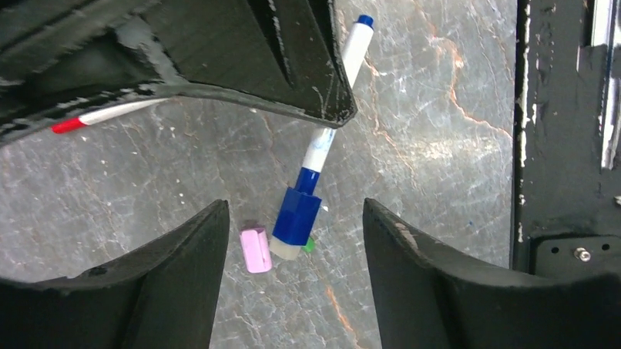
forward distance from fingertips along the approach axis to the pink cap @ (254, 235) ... 2.2 in
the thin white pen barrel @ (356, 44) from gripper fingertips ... 2.9 in
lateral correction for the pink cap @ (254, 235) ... Left by 1.5 in
